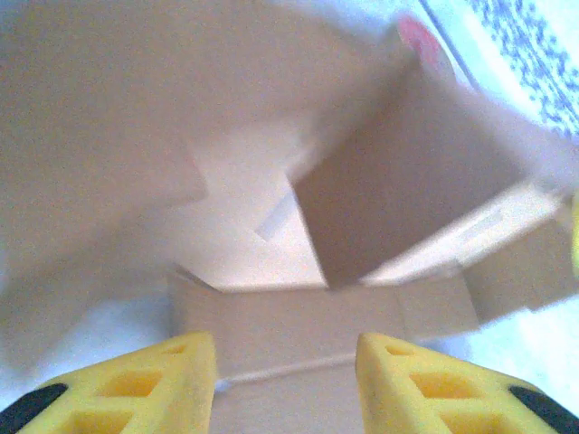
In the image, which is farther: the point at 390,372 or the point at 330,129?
the point at 330,129

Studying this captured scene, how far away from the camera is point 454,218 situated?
0.084 m

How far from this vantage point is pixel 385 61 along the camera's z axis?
96 millimetres

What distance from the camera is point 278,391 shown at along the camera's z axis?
0.637 ft

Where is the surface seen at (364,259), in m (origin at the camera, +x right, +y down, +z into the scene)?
(0.022, 0.011, 0.097)

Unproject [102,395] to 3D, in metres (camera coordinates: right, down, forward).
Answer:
(-0.033, 0.032, 0.064)

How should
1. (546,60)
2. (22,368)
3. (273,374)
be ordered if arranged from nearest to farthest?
(22,368)
(273,374)
(546,60)

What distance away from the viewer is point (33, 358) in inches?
5.71

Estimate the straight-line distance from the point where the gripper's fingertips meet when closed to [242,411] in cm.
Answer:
11.0

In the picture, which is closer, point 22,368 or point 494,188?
point 494,188

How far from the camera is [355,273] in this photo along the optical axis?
9.8cm

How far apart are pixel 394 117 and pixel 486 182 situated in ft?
0.100

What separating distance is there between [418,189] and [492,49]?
653mm

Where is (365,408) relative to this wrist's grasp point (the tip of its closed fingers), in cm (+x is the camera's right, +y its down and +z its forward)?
(1.9, 1.1, -0.8)

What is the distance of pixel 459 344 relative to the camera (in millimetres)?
293

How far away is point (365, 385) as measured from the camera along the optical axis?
0.279 feet

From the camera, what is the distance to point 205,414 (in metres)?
0.085

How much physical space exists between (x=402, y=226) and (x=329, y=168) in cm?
3.1

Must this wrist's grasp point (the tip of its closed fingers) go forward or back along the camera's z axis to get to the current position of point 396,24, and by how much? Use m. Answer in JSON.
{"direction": "forward", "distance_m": 0.293}

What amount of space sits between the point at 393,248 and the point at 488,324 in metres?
0.294

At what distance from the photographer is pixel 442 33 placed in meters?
0.635

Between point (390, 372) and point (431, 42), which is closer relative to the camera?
point (390, 372)

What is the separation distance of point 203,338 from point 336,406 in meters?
0.158

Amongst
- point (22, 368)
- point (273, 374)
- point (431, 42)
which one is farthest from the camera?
point (431, 42)

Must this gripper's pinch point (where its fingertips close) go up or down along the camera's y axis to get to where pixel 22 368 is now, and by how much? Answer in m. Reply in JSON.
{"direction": "down", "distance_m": 0.025}

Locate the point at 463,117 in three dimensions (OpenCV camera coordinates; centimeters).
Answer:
(4.4, -2.5, 8.6)
